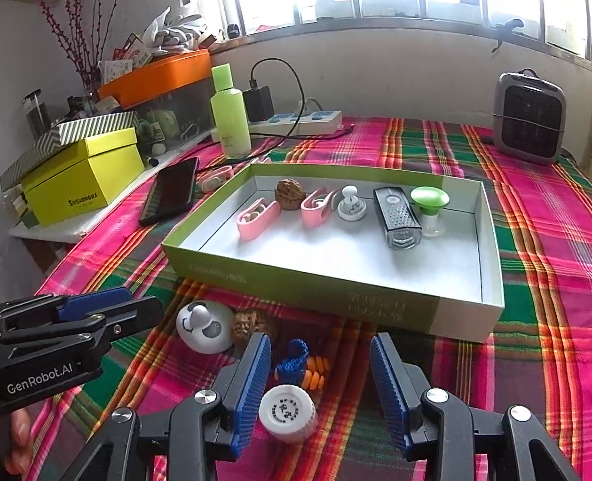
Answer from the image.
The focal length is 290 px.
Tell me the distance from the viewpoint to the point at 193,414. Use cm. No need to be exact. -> 7
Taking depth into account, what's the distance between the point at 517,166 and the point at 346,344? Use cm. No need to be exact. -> 36
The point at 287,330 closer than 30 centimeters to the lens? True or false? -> True.
